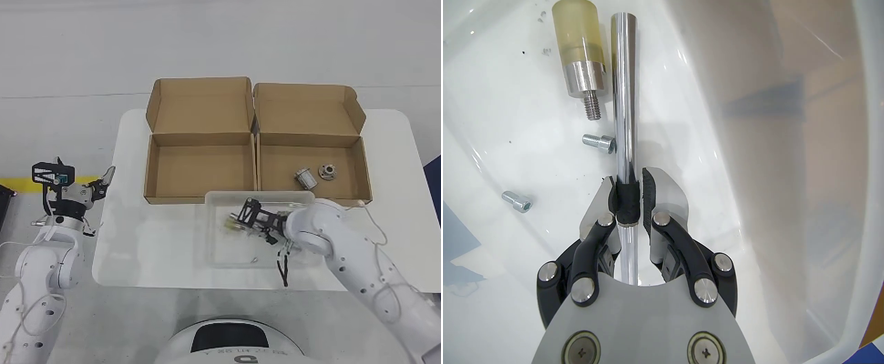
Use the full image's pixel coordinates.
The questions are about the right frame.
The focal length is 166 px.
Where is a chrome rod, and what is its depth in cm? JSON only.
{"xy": [624, 102], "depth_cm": 10.0}
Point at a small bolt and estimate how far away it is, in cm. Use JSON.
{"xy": [599, 141], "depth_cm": 11.9}
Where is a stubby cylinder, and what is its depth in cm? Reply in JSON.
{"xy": [580, 51], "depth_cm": 8.8}
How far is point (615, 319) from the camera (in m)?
0.051
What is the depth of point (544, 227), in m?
0.145
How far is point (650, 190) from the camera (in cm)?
10.7
